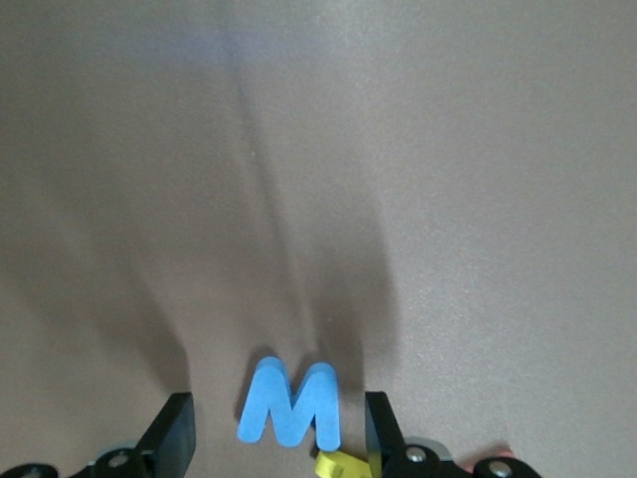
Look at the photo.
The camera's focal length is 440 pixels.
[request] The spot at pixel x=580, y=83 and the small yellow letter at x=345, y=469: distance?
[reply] 161 millimetres.
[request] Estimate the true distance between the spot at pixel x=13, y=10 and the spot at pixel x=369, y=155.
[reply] 131 millimetres.
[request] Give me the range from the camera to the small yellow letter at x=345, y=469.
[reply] 162 millimetres.
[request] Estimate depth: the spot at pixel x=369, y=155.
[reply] 157 millimetres.
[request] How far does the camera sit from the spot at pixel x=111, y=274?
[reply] 161 millimetres.
